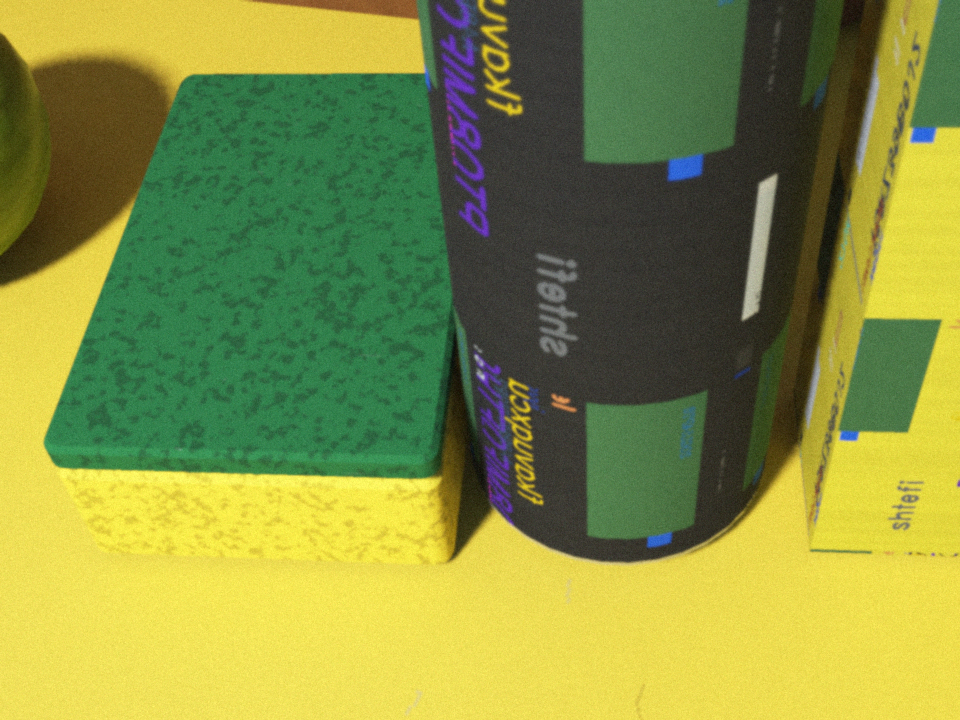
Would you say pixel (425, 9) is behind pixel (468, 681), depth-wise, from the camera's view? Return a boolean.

False

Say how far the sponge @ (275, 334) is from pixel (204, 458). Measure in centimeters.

It comes to 2.6 cm.

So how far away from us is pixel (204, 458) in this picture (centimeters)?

The camera is 20.1 cm from pixel (204, 458).

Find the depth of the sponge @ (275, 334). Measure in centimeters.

Roughly 21.6 cm.

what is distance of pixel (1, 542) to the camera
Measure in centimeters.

Maybe 23.1 cm.

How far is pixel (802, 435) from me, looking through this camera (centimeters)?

Its depth is about 22.8 cm.

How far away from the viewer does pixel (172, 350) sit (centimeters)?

About 21.5 cm from the camera.

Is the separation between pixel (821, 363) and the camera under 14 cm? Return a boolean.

False

